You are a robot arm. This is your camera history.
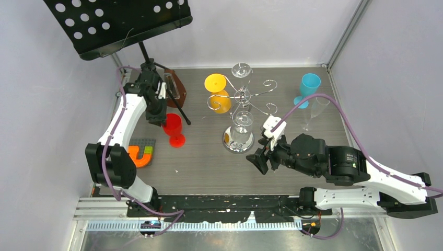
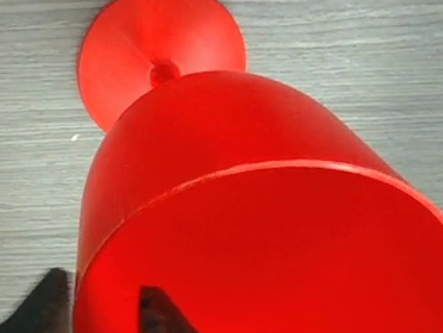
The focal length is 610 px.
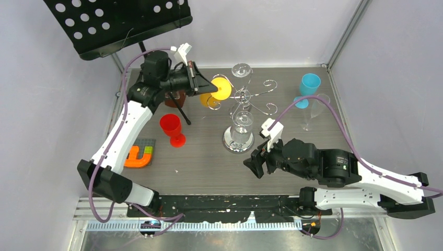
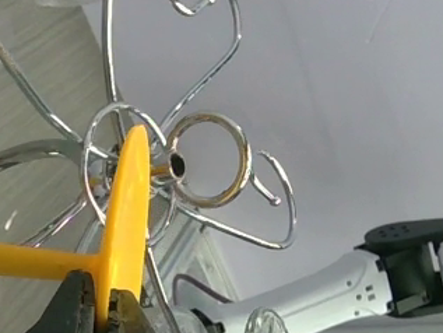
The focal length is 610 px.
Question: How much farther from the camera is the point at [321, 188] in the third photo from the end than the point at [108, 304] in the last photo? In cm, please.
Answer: 5.0

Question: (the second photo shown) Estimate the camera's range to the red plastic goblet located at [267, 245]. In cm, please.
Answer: 17.7

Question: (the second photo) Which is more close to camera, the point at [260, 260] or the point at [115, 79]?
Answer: point at [260, 260]

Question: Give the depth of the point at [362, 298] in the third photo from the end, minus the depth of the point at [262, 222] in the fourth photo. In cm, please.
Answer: -75.4

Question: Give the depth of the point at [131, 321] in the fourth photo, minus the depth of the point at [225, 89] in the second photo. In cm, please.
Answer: -3.2

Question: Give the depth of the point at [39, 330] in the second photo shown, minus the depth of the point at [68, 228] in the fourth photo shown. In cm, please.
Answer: -56.6

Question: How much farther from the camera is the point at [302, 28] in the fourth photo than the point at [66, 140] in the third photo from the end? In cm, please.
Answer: 47.7

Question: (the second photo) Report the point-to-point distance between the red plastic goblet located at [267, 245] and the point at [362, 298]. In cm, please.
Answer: 3.2

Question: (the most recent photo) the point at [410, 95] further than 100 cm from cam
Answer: no

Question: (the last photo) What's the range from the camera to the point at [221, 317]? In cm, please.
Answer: 62.4

